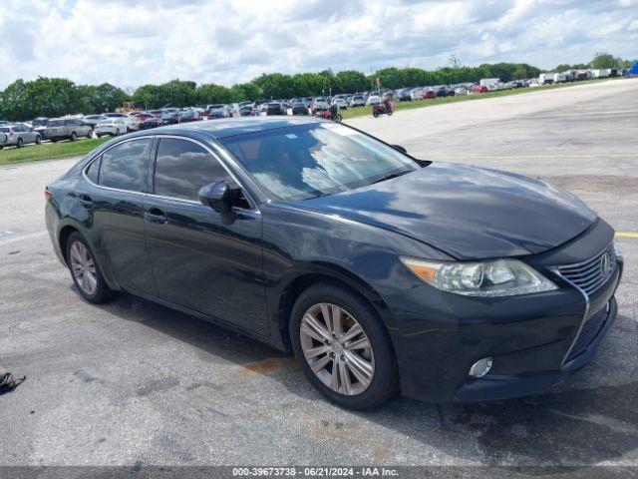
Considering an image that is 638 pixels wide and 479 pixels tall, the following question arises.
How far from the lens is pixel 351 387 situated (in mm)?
3426

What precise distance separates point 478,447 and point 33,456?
7.77 ft

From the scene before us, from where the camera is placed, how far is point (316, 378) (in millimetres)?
3605

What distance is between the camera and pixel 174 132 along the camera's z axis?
15.2ft

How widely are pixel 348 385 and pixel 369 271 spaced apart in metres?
0.74

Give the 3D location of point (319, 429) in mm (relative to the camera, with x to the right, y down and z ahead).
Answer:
(3, 1036, 3314)

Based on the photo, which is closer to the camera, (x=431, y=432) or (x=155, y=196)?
(x=431, y=432)

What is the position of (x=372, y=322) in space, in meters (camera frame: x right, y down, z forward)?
(0.28, 0.43, 3.15)

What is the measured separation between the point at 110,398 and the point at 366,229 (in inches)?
79.2

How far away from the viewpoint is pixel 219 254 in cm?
397

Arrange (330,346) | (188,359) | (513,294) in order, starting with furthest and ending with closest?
(188,359) → (330,346) → (513,294)

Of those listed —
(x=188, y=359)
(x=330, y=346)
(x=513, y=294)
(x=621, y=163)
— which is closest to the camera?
(x=513, y=294)

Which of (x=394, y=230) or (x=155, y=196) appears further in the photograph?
(x=155, y=196)

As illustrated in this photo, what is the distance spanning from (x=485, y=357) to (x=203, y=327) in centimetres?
264

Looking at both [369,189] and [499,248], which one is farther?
[369,189]

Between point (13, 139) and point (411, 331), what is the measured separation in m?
41.1

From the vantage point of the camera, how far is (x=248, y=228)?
12.4ft

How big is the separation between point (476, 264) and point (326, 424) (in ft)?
3.99

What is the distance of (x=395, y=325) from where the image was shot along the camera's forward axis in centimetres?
305

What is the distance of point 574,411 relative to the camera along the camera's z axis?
10.6 feet

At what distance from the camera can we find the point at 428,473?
113 inches

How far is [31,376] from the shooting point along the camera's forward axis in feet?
14.1

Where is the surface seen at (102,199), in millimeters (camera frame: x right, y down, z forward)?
(-1806, -336, 5062)
